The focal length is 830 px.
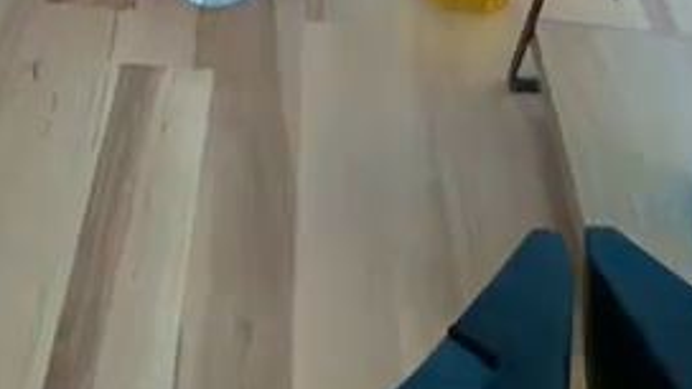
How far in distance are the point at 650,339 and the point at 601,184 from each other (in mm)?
304

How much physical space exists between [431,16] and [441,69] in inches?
1.83

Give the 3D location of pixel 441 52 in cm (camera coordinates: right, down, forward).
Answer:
(5.6, -8.3, 47.3)

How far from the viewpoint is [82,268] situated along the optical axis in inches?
14.28

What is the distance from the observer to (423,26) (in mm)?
485

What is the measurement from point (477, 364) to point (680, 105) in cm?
37.1

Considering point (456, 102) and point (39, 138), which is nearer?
point (39, 138)

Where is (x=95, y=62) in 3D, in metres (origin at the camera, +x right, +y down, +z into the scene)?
(-0.122, -0.067, 0.435)

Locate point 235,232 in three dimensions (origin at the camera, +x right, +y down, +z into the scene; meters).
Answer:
(-0.046, 0.016, 0.381)

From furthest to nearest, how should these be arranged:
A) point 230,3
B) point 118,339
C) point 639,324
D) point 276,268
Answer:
point 230,3 → point 276,268 → point 118,339 → point 639,324

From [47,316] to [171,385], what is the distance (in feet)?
0.185

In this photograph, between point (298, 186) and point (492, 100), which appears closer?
point (298, 186)

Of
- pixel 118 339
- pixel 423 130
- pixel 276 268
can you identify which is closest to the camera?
pixel 118 339

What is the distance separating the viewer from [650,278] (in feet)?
0.276

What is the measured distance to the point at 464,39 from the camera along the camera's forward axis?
48.3cm

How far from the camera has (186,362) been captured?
1.120 feet

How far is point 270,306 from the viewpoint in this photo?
0.360m

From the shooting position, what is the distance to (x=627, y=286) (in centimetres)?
8.2

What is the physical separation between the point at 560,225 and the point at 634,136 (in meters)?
0.058

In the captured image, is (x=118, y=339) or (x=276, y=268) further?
(x=276, y=268)

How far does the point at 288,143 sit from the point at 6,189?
122 millimetres

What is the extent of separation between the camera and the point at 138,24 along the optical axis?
45.6cm

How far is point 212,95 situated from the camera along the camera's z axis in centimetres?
43.1
